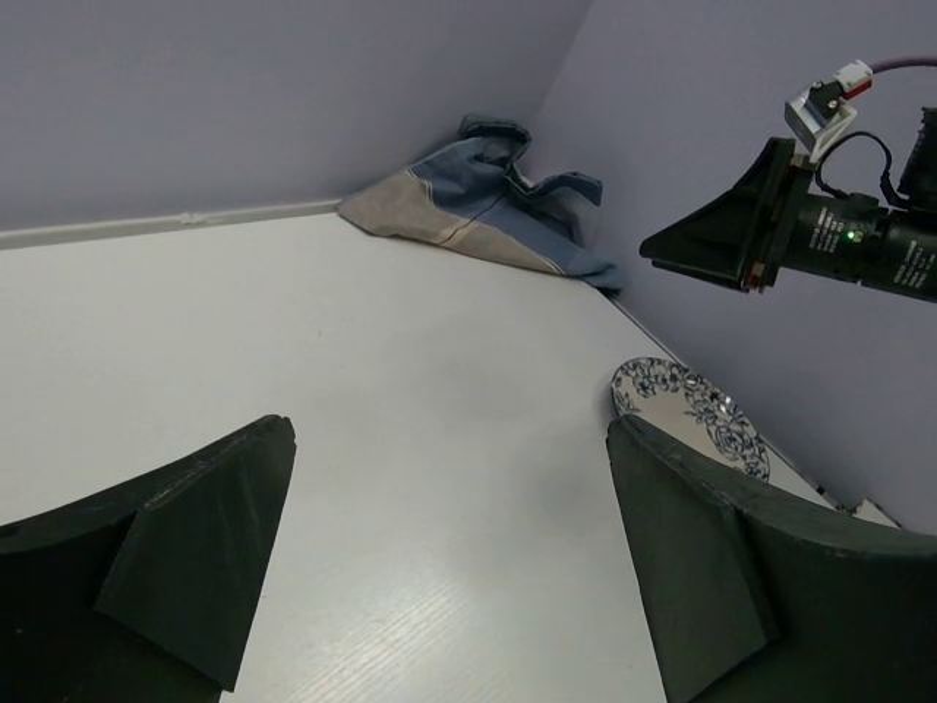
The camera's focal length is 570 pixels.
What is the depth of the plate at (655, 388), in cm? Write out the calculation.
Actual span ≈ 20.7 cm
Edge pixels: (615, 373), (761, 441)
Apparent span = √((761 - 615)² + (441 - 373)²) = 161 px
Distance from the camera = focal length · actual span / apparent span = 570 · 20.7 / 161 = 73.3 cm
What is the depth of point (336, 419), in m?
0.52
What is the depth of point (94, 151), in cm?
54.7
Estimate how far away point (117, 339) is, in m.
0.50
